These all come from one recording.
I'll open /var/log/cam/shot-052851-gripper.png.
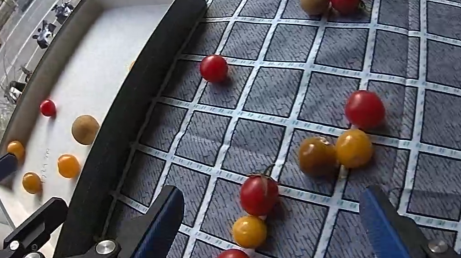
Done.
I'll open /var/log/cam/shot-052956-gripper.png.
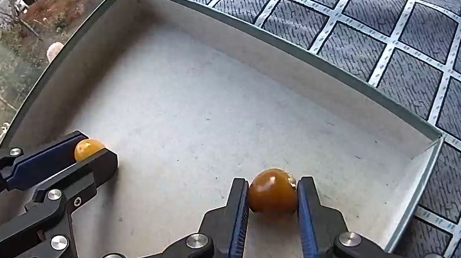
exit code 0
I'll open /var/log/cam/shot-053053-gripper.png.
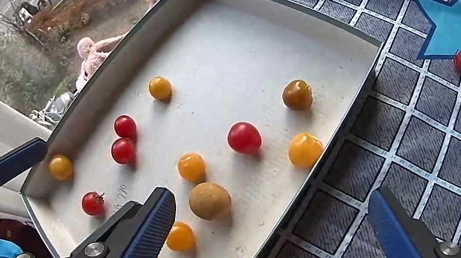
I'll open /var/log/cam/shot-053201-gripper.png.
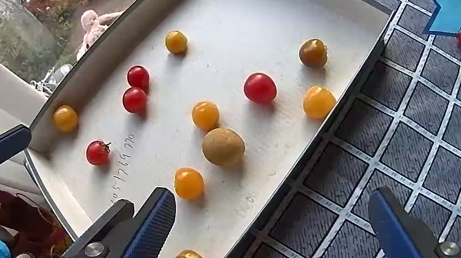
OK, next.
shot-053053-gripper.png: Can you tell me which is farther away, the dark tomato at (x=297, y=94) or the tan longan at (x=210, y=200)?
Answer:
the dark tomato
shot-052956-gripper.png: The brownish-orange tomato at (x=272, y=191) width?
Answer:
roughly 2.0 cm
